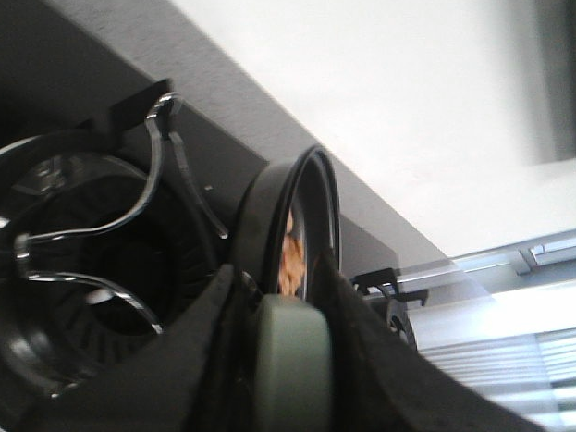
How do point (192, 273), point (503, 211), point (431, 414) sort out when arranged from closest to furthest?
1. point (431, 414)
2. point (192, 273)
3. point (503, 211)

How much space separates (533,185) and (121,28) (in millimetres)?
736

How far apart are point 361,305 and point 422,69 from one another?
1.547 ft

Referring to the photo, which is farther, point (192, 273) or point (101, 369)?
point (192, 273)

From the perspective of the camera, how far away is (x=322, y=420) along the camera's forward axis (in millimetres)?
91

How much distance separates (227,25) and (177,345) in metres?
0.420

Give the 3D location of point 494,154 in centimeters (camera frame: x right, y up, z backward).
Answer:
(31.9, 9.5, -70.4)

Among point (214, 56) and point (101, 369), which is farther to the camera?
point (214, 56)

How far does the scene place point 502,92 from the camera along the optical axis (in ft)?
1.838

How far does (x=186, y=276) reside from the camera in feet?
0.956

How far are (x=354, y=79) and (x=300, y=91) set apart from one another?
0.065m

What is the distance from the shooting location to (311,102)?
0.555 m

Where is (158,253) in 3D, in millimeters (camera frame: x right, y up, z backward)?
(-82, -24, -287)

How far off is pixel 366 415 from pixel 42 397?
196mm

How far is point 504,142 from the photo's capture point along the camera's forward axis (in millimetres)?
673

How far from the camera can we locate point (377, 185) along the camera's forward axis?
2.563 feet

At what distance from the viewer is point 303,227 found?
286 mm

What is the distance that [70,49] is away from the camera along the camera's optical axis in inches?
11.88

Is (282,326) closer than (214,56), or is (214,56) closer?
(282,326)

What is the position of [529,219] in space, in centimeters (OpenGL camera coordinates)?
(50.7, -0.7, -96.4)

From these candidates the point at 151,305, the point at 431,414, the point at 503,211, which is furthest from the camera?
the point at 503,211

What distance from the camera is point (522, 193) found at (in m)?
0.844

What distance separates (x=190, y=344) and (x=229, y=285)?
0.032 meters
